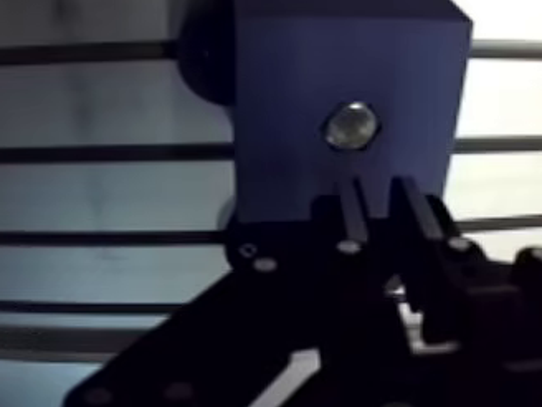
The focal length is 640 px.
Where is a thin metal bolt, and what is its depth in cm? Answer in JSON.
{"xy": [351, 128], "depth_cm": 20.5}
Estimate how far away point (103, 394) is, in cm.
9.2
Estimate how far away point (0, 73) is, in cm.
26.1
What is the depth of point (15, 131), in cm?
27.6
